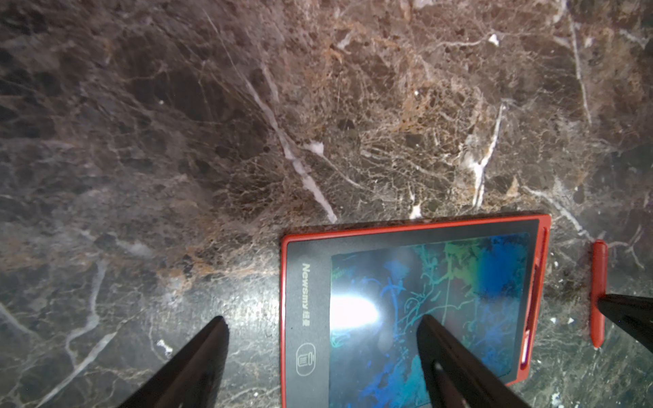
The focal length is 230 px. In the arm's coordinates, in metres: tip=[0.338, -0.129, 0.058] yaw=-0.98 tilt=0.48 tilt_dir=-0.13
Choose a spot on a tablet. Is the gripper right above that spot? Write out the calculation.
Tablet: pixel (364, 281)
Spot straight below the gripper: (301, 287)
Error right in the image ≈ 0.039 m
Error up in the image ≈ -0.002 m
Image right, in the arm's axes = (cos(yaw), sin(yaw)) = (cos(-0.98), sin(-0.98)) = (0.557, -0.830)
Image up, in the arm's axes = (-sin(yaw), cos(yaw)) = (0.830, 0.557)
Move = error right × image right + error up × image up = 0.039 × (0.557, -0.830) + (-0.002) × (0.830, 0.557) = (0.020, -0.033) m
New position = tip + move = (0.338, -0.129) + (0.020, -0.033) = (0.358, -0.162) m
Distance to move = √(0.020² + (-0.033)²) = 0.039 m
Lined up (within 0.02 m)? 0.039 ≥ 0.02, so no
